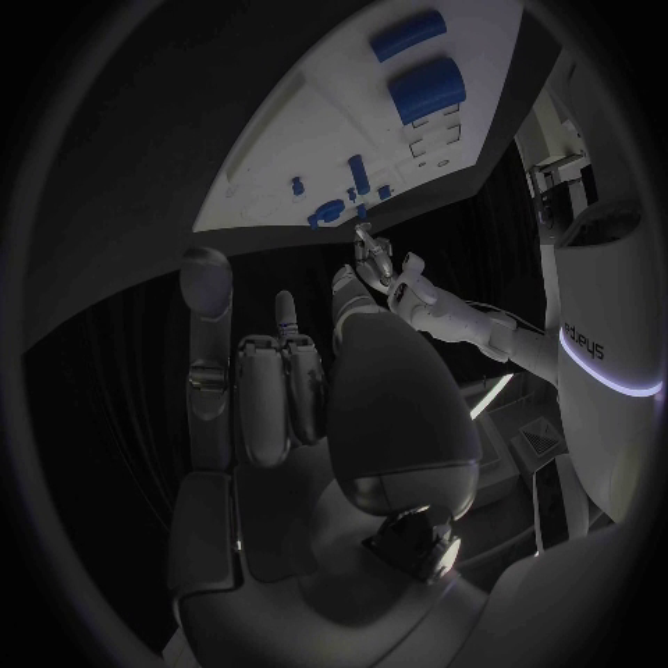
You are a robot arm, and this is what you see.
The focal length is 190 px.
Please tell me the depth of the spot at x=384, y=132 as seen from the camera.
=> 165 mm.
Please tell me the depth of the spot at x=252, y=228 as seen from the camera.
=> 314 mm.
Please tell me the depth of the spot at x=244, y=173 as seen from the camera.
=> 141 mm.
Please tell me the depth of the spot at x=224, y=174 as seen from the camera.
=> 145 mm.
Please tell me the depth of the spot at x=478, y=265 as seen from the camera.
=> 1125 mm.
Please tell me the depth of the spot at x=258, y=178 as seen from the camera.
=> 159 mm.
